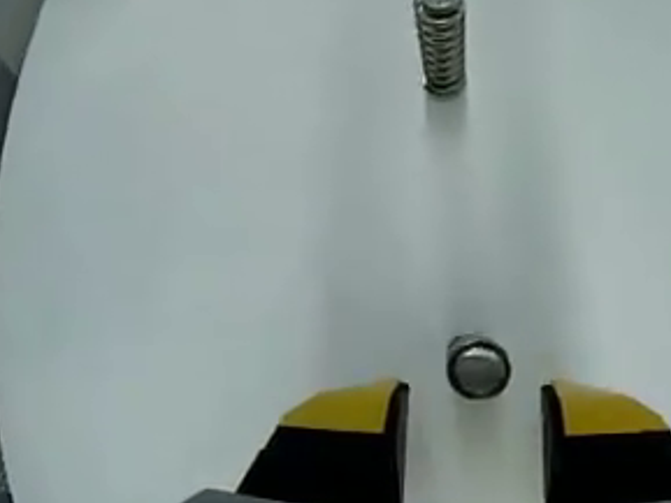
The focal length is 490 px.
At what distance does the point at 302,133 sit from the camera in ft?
0.631

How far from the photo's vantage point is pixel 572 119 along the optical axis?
168 millimetres

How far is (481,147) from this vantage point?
0.175 meters

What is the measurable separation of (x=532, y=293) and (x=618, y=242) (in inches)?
1.50

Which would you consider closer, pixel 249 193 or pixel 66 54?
pixel 249 193

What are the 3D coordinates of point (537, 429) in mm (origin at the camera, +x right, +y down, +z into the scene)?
(67, 66, 157)

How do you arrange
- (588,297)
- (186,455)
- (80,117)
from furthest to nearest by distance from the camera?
(80,117)
(186,455)
(588,297)

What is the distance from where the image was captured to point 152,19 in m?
0.223

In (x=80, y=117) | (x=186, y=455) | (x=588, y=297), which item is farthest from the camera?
(x=80, y=117)

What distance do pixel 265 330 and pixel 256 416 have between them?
3.4 centimetres

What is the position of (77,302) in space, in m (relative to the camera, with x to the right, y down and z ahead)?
(-0.122, 0.027, 0.207)

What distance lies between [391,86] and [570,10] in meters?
0.086

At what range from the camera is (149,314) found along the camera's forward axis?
0.197 metres

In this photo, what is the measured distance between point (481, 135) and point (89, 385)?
0.664 ft

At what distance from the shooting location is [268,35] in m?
0.204

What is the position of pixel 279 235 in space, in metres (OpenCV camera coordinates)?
(-0.021, -0.006, 0.188)

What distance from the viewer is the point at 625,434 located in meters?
0.075

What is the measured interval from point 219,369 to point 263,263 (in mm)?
46

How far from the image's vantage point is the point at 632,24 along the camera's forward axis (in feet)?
0.548

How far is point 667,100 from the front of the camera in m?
0.159

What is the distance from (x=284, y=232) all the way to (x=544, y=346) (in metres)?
0.104

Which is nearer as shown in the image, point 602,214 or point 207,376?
point 602,214

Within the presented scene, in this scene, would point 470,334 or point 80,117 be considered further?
point 80,117
